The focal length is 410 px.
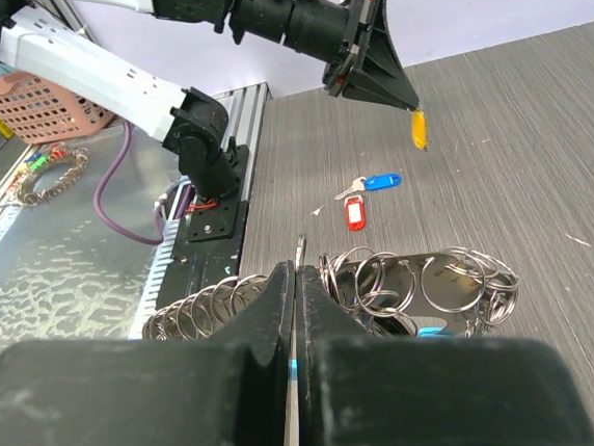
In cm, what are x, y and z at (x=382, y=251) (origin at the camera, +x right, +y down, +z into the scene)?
(9.9, 3.2, 46.9)

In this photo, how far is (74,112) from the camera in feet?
2.699

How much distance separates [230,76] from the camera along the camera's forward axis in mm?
818

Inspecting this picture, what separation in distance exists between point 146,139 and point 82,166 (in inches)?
5.24

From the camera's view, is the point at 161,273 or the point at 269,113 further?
the point at 269,113

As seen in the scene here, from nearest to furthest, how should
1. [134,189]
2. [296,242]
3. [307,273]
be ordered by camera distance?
[307,273]
[296,242]
[134,189]

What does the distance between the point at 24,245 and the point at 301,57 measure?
59.4cm

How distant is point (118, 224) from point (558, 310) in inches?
23.43

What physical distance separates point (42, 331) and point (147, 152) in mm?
369

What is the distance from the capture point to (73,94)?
30.97 inches

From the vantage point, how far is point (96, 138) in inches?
34.25

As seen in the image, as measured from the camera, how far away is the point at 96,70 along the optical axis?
467 mm

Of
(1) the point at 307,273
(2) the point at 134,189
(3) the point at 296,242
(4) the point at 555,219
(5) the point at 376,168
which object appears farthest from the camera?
(2) the point at 134,189

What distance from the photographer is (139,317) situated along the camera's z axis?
0.502 metres

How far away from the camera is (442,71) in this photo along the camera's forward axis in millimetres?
684

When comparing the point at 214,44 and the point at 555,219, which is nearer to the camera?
the point at 555,219

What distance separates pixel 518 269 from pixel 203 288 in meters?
0.356

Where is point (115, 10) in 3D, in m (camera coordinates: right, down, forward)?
(-0.325, -0.380, 0.728)

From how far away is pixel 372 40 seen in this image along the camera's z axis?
0.425 meters

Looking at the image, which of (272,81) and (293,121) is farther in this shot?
(272,81)

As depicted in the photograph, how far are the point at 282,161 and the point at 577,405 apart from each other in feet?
2.026

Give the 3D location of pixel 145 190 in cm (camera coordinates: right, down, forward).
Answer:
(-25.4, -5.4, 68.7)

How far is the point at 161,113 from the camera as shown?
0.495m
